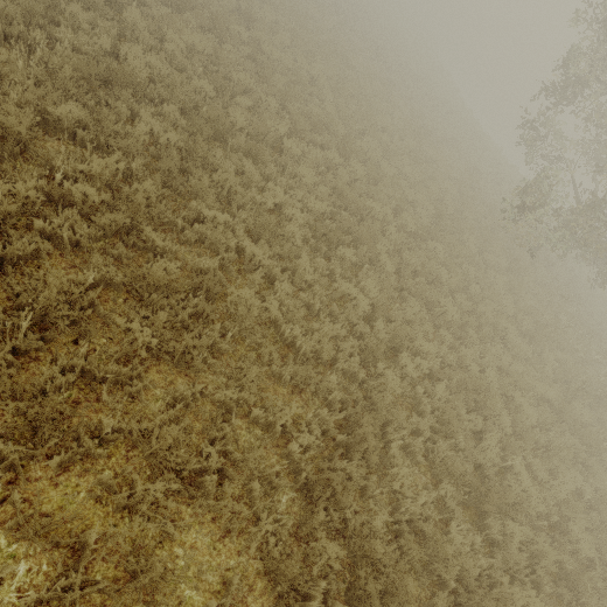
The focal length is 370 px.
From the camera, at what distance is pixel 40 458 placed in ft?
10.9

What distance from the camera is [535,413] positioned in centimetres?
870

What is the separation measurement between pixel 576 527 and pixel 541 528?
2.01ft

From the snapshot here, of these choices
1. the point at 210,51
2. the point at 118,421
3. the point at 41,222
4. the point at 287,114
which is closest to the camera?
the point at 118,421

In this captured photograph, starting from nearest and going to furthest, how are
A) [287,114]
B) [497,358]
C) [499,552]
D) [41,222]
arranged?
[41,222], [499,552], [497,358], [287,114]

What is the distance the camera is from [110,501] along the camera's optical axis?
3751 mm

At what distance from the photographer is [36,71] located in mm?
6417

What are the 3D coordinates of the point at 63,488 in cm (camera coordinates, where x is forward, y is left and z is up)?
(364, 226, -177)

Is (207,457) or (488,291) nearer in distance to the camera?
(207,457)

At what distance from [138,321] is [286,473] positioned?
270 cm

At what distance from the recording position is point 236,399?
15.7 ft

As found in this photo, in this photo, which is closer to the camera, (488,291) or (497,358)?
(497,358)

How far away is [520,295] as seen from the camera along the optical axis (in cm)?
1324

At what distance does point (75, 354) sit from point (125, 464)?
1.29 meters

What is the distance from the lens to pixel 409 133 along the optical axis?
17136 mm

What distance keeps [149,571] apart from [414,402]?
5168 millimetres

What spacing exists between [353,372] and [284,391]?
1.42 metres

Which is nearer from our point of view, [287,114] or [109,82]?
[109,82]

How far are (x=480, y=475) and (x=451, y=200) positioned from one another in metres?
11.1

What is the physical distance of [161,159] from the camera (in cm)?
707

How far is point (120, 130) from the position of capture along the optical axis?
6.53m

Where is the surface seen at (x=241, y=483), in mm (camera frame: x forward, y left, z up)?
(4465, 740, -2189)
